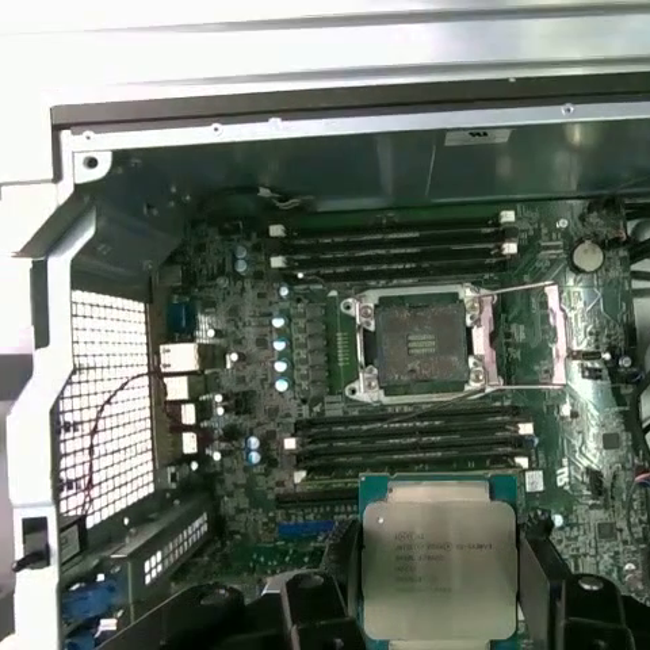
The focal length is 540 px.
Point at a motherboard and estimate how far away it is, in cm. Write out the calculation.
Pixel: (452, 339)
Edges: (203, 397), (624, 399)
Span in pixels = sqrt((624 - 203)**2 + (399 - 397)**2) = 421 px
Actual span ~ 28.0 cm
Distance = focal length * actual span / span in pixels = 540 * 28.0 / 421 = 35.9 cm
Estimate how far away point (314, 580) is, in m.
0.110
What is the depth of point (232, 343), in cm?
35.6
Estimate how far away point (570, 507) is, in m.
0.354
